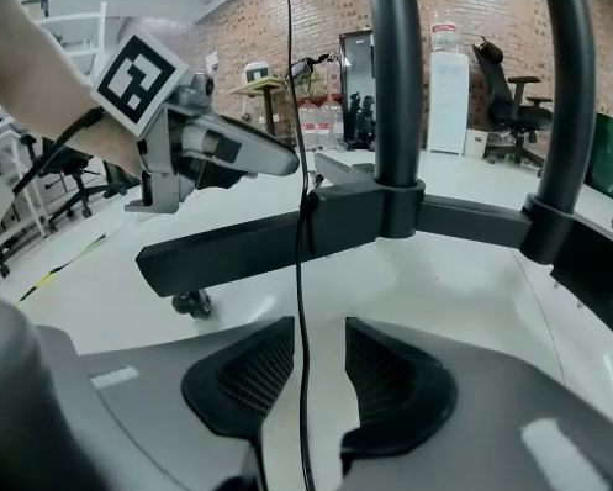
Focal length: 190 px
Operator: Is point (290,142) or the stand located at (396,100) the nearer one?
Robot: stand located at (396,100)
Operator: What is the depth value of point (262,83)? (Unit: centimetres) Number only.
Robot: 138.7
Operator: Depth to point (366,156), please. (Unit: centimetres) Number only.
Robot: 116.8
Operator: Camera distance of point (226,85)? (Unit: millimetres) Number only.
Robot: 2081
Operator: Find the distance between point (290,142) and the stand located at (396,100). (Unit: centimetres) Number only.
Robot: 233.6
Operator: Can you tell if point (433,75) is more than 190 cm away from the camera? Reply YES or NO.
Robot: NO.
